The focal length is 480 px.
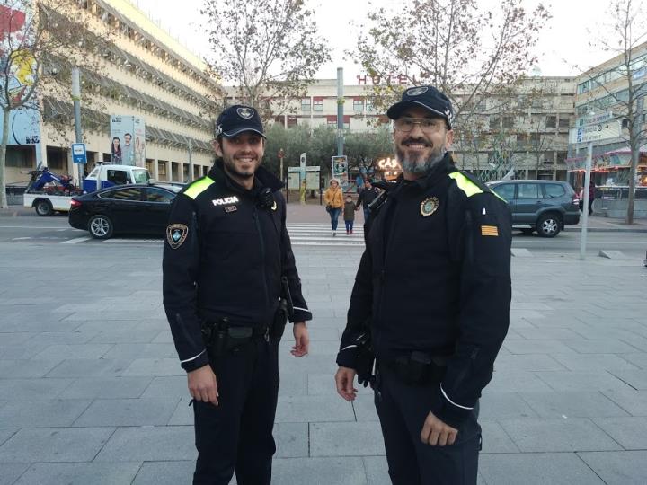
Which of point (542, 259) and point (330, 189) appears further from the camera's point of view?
point (330, 189)

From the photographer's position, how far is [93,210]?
12.6 meters

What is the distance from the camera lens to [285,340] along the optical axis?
15.6 ft

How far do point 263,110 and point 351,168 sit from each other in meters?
19.8

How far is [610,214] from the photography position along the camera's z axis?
2252 centimetres

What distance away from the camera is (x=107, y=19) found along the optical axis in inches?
1473

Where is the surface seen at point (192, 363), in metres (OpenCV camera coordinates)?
(-0.55, 0.51, 2.03)

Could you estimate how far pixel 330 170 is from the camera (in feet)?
141

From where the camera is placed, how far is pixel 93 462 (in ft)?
8.90

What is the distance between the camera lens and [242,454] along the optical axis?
7.82 feet

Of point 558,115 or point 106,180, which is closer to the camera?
point 106,180

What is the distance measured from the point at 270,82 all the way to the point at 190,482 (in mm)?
24614

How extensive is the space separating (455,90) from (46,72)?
19.4 meters

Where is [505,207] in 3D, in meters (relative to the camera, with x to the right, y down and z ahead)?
(0.67, -0.13, 1.75)

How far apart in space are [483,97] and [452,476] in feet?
72.8

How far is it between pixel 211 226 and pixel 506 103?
2342 centimetres

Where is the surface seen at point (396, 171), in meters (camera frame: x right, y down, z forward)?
(4.22, -4.12, 27.59)

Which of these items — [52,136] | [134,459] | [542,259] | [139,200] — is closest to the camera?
[134,459]

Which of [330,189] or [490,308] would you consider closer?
[490,308]

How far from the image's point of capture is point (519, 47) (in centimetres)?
2042

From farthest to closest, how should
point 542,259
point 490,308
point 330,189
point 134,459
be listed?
point 330,189, point 542,259, point 134,459, point 490,308

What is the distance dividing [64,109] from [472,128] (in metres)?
26.7

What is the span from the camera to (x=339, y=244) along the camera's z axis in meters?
12.8
